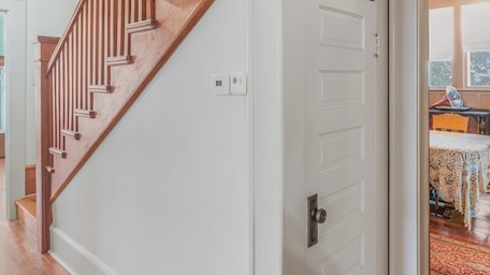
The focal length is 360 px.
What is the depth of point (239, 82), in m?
1.361
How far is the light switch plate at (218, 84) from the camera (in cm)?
145.3
